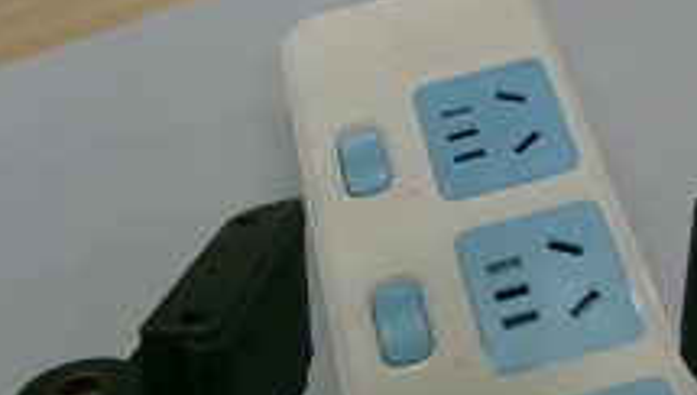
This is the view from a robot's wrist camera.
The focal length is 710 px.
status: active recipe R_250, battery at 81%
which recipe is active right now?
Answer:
the active recipe is R_250.
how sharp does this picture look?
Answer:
a bit soft and grainy
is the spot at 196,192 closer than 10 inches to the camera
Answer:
Yes
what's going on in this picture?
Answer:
a white power strip with blue sockets and switches lies on a pale grey surface, with black gripper fingers on either side of it.
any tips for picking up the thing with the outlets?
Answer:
grip it by the sides of the casing and keep clear of the switches and socket slots.
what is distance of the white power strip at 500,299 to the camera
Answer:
Around 5.9 inches
